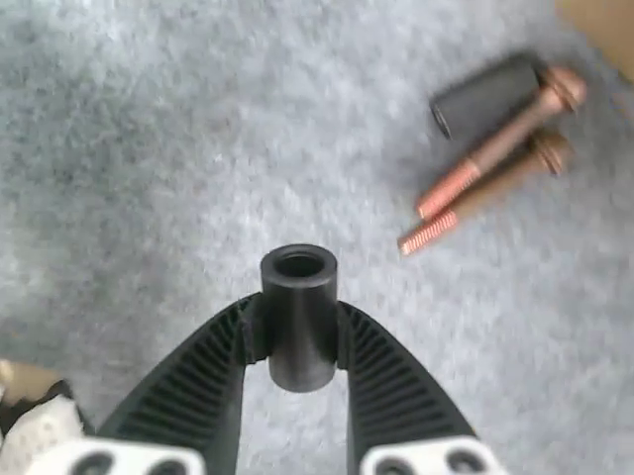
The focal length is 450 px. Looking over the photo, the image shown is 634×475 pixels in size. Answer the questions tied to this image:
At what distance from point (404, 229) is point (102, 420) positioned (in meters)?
0.189

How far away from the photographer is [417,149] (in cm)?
18.1

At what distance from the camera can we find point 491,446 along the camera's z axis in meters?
0.244

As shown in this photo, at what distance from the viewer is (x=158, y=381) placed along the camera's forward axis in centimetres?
9.1

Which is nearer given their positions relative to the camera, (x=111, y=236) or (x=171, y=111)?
(x=171, y=111)

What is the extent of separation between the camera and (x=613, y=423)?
237 mm

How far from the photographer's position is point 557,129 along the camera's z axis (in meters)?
0.177

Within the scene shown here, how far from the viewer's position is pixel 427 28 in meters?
0.163

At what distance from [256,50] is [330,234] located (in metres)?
0.079

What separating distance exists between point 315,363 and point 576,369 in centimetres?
16.7

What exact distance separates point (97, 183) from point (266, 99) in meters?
0.080

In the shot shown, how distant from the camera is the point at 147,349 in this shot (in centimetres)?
22.1

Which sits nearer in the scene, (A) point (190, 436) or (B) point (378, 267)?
(A) point (190, 436)

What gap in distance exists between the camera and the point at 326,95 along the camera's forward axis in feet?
0.567

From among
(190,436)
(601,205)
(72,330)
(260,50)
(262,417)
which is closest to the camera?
(190,436)

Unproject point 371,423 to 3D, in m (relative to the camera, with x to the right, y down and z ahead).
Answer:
(0.009, 0.035, 0.085)

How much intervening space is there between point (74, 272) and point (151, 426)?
0.489ft

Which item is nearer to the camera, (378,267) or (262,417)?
(378,267)

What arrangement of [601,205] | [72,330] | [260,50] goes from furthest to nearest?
[72,330]
[601,205]
[260,50]

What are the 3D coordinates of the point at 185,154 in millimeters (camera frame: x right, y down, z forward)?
(-57, -34, 183)

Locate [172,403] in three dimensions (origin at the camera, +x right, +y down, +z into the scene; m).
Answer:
(-0.030, 0.032, 0.087)

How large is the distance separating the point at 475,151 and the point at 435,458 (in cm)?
13.0

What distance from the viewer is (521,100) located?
0.160 meters
